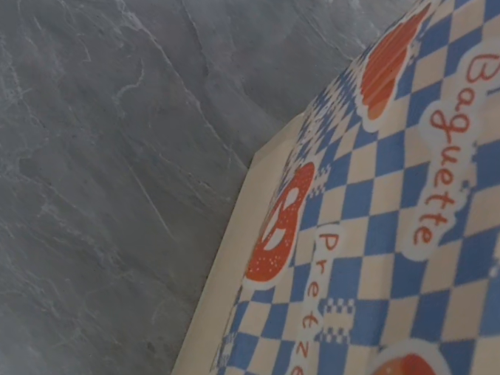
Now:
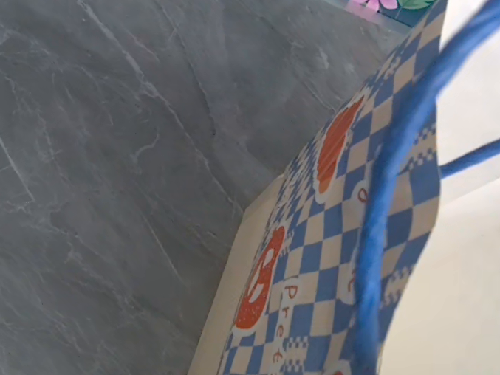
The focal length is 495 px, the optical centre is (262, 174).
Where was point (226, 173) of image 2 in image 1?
[220, 117]
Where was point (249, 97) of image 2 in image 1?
[245, 33]
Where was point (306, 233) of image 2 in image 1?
[350, 169]
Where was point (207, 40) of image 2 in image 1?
out of view
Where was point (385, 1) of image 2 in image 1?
out of view
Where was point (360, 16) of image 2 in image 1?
out of view
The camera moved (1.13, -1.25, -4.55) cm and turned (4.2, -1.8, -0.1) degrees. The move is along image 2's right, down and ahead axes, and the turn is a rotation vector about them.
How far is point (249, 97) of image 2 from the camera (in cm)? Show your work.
Same point in image 1: (245, 33)
Lens distortion: small, but non-square pixels can throw off triangulation
Estimated depth ≈ 47.7 cm
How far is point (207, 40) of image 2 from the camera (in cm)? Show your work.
Same point in image 1: out of view, so can't triangulate
Estimated depth ≈ 48.6 cm
